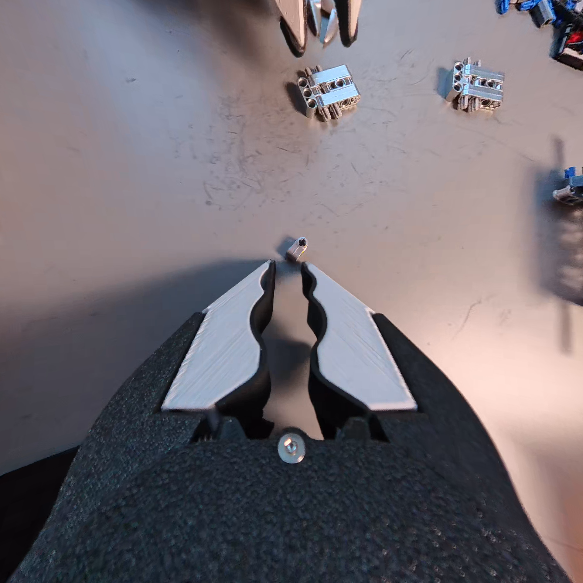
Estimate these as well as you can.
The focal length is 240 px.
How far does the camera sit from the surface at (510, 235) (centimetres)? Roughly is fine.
~17 cm
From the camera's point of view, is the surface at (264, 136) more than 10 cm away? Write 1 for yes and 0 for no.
1
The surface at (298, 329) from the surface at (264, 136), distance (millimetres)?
~130 mm
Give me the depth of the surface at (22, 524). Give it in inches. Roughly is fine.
~5 in
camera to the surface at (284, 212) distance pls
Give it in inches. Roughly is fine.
~6 in
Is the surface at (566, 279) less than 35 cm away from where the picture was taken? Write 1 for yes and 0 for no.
1
